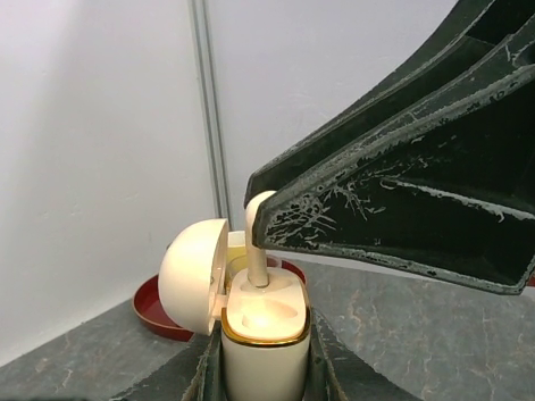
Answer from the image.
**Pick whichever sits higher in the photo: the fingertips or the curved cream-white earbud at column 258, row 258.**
The curved cream-white earbud at column 258, row 258.

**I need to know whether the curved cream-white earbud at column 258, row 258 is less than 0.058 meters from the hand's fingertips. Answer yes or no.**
Yes.

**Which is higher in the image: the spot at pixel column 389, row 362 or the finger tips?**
The finger tips.

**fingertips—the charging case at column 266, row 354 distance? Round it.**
Roughly 4 centimeters.

